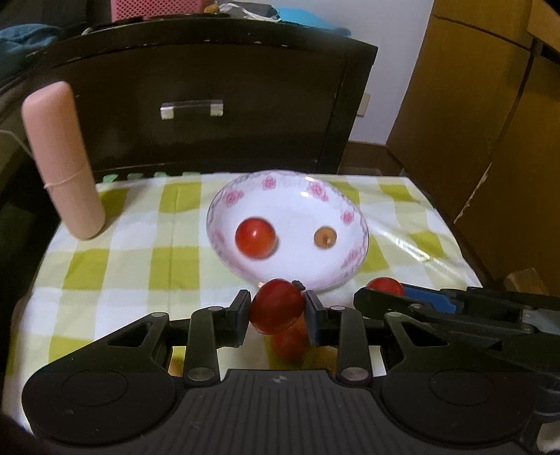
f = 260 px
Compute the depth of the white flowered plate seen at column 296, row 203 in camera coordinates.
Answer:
about 34.8 cm
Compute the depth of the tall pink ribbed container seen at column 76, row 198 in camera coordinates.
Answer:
about 22.2 cm
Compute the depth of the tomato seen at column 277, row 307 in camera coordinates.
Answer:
about 13.9 cm
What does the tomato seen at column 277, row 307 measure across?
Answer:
about 2.7 cm
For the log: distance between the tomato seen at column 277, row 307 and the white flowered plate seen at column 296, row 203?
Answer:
about 22.7 cm
